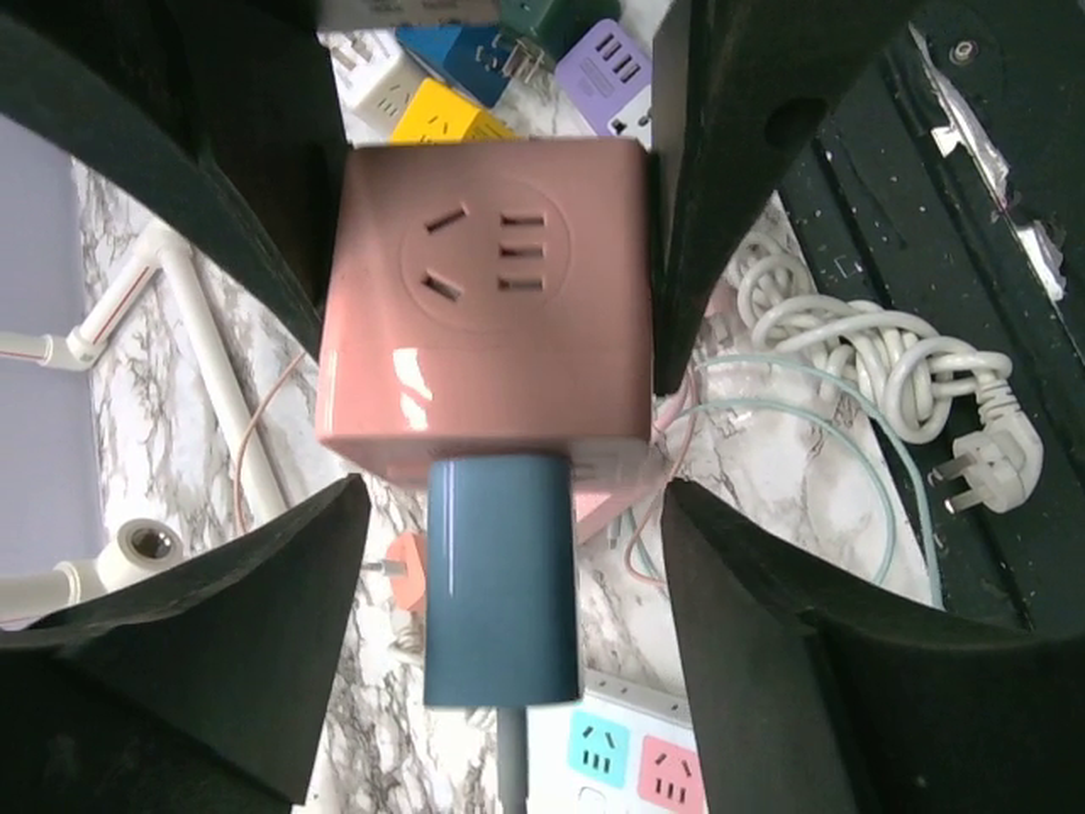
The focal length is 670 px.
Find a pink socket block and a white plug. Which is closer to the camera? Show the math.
Pink socket block: pixel (487, 323), depth ≈ 11.4 cm
White plug: pixel (1001, 457), depth ≈ 27.0 cm
Depths: 11.4 < 27.0
Closer: pink socket block
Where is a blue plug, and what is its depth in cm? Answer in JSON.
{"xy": [465, 55], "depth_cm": 43.8}
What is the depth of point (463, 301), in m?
0.116
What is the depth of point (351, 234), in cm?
12.1
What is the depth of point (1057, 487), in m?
0.295
